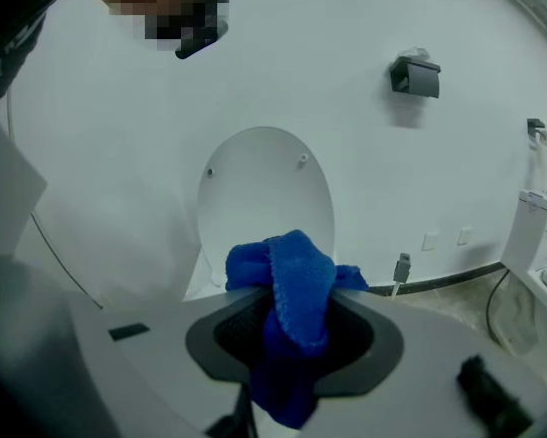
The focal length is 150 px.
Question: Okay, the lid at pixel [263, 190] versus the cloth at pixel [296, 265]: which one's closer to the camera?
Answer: Pretty sure it's the cloth.

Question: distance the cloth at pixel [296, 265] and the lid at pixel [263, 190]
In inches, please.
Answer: roughly 11.0 inches

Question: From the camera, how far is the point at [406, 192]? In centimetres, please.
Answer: I'd say 46.4 centimetres.

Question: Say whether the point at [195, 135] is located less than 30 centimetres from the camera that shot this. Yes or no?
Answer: no

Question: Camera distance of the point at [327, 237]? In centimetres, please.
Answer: It's roughly 29.6 centimetres from the lens.

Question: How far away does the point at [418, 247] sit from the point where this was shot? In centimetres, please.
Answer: I'd estimate 52.4 centimetres.

